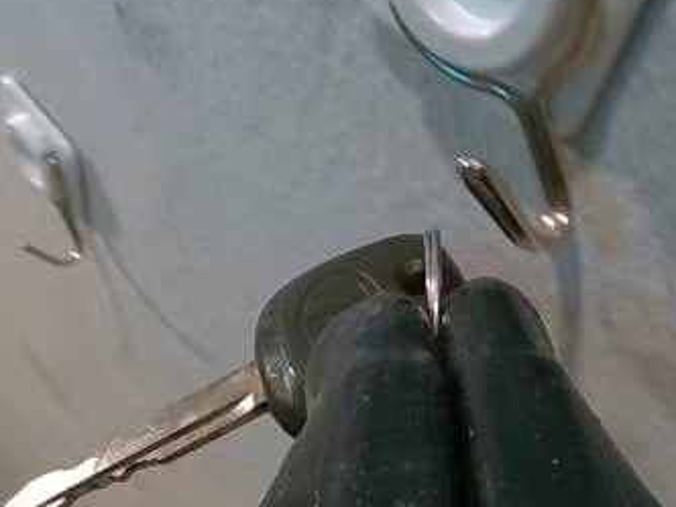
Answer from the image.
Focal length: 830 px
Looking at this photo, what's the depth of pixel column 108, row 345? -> 38.4 cm or so.
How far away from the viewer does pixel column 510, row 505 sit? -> That's 5.9 cm.
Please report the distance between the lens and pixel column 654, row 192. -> Somewhere near 11.6 cm.
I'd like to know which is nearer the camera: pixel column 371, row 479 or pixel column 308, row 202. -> Pixel column 371, row 479 sits closer.
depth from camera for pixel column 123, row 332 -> Approximately 35.6 cm.
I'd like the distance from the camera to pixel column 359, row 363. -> Somewhere near 7.6 cm.
